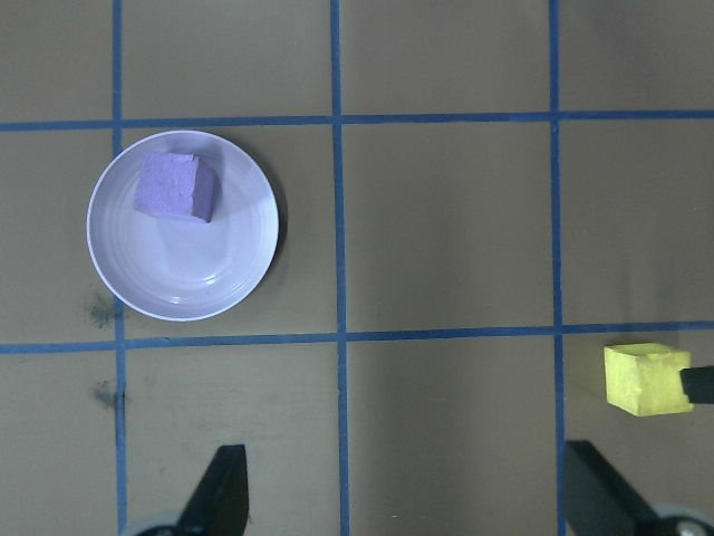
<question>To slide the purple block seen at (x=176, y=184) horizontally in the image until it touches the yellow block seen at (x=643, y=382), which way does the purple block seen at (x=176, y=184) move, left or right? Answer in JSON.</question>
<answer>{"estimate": "right"}</answer>
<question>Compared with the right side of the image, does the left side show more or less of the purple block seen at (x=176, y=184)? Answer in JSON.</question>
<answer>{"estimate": "more"}</answer>
